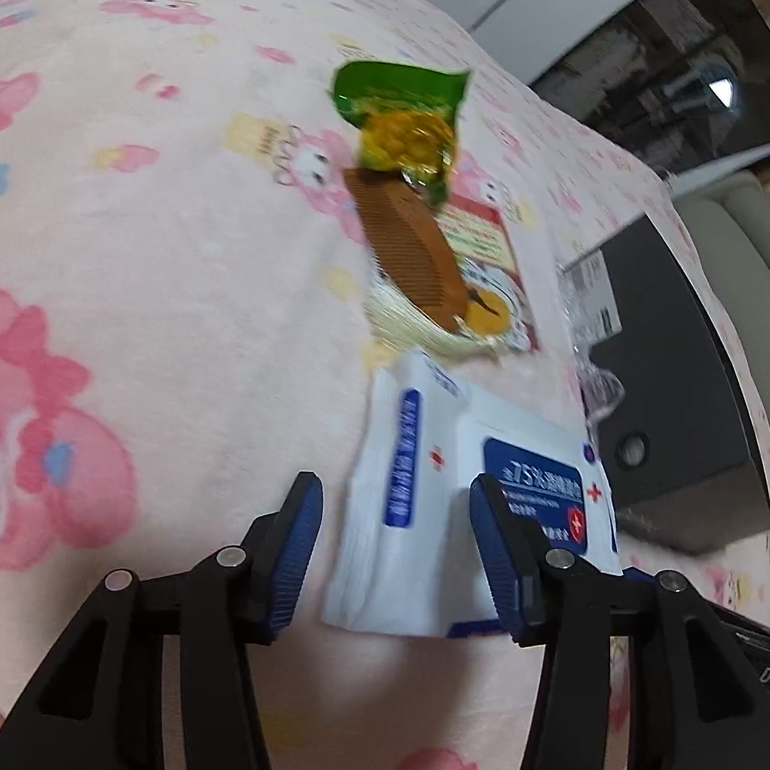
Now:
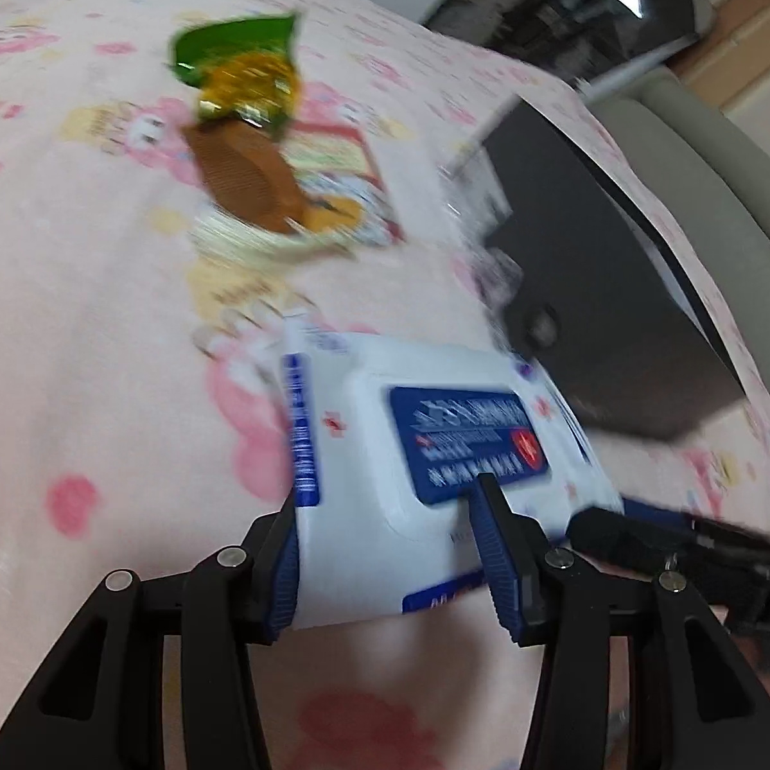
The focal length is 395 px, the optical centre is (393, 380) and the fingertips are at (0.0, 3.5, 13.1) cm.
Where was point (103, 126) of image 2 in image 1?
[270, 146]
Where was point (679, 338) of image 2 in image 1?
[730, 460]
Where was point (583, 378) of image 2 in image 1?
[649, 499]
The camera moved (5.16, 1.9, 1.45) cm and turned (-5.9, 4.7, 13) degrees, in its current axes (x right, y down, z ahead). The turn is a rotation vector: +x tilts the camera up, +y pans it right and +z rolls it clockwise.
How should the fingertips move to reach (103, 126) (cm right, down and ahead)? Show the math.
Same point in image 1: (270, 146)
Lens distortion: too large to triangulate
Depth by eye: about 13.3 cm
Right of the camera: about -15.4 cm
Down from the camera: about -13.5 cm
From the fingertips = (right, down, depth) - fingertips = (-15.4, -13.5, 13.3) - (0.0, 3.5, 13.1) = (-15.4, -17.0, 0.2) cm
Would the fingertips close on that exact spot? no
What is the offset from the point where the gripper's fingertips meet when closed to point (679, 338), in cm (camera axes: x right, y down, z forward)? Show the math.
Same point in image 1: (730, 460)
Lens distortion: too large to triangulate
Depth by eye: about 16.8 cm
Right of the camera: about 15.2 cm
Down from the camera: about -2.3 cm
From the fingertips = (right, down, depth) - fingertips = (15.2, -2.3, 16.8) - (0.0, 3.5, 13.1) = (15.2, -5.8, 3.7) cm
Would the fingertips close on that exact spot? no
